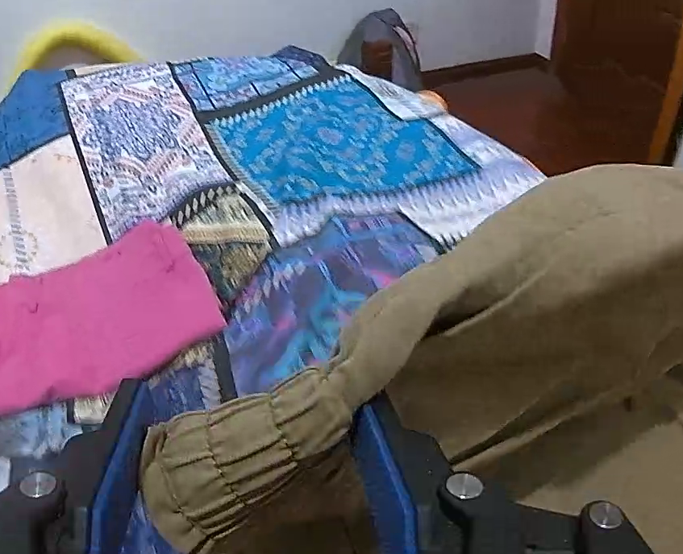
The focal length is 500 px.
Between the surface at column 83, row 304 and the blue patchwork bedspread at pixel column 330, row 142, the one that lies farther from the camera is the blue patchwork bedspread at pixel column 330, row 142.
Depth comparison of the pants at pixel column 555, row 271 and the pink cloth at pixel column 80, row 320: the farther is the pink cloth.
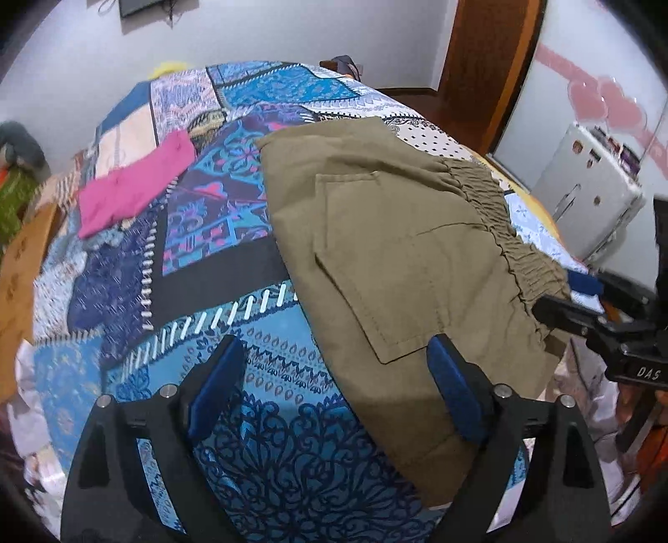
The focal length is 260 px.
Between the folded pink garment at pixel column 134, row 188 and the surface at column 297, row 204, the one that lies farther from the camera is the folded pink garment at pixel column 134, row 188.
Depth comparison of the patterned bedspread at pixel column 234, row 234 and the surface at column 431, row 59: the farther is the surface at column 431, row 59.
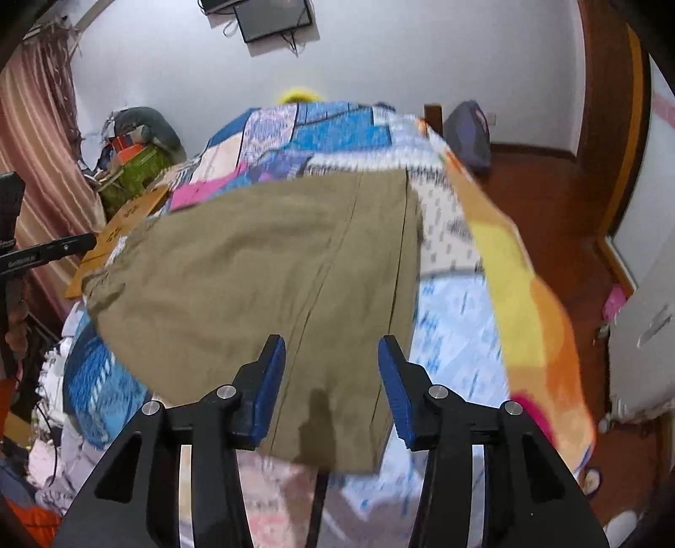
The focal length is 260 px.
Between the surface at column 402, row 367 and the pants at pixel column 274, row 261, the one that lies farther from the camera is the pants at pixel column 274, row 261.
Depth comparison of the surface at column 376, row 347 and the surface at column 539, row 193: the farther is the surface at column 539, row 193.
